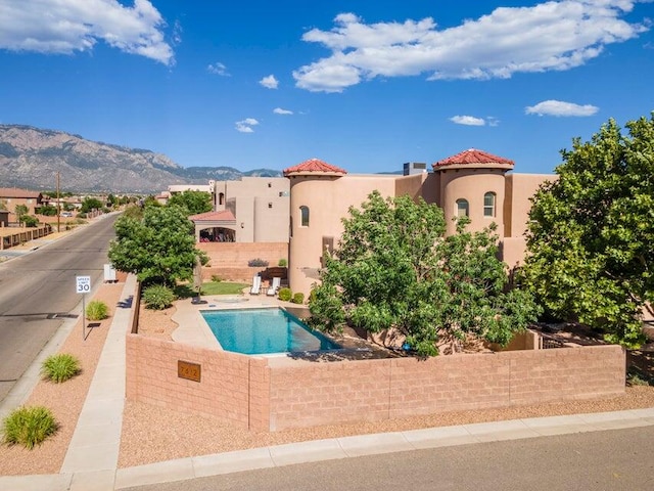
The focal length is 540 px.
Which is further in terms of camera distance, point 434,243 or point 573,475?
point 434,243

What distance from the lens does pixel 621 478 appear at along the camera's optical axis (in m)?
11.6

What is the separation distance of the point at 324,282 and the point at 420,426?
4.71 m

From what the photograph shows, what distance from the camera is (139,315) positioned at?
27.0m

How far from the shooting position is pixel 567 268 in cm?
1677

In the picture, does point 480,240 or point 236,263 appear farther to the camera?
point 236,263

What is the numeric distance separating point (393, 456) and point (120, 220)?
22.7m

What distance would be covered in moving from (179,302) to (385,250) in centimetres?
1928

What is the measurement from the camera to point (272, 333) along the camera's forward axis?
1001 inches

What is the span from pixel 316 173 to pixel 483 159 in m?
9.30

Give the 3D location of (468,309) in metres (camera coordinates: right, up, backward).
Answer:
(4.00, -1.81, -15.29)

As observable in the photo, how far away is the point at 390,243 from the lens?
577 inches

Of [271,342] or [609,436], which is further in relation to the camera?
[271,342]

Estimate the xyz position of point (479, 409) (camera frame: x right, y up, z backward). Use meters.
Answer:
(4.24, -4.55, -14.98)

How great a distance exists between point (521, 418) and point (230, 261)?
114ft

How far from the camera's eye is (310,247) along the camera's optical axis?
31328 millimetres

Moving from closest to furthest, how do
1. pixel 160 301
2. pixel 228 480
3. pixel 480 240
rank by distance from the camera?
pixel 228 480, pixel 480 240, pixel 160 301

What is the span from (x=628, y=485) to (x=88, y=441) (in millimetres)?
12089

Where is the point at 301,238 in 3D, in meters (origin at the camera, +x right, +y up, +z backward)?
(-1.45, 0.39, -31.36)

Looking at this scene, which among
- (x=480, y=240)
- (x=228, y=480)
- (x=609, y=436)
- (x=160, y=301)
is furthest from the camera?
(x=160, y=301)

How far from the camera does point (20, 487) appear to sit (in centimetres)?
1079

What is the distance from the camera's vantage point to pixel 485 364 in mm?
14859

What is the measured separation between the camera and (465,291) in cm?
1521
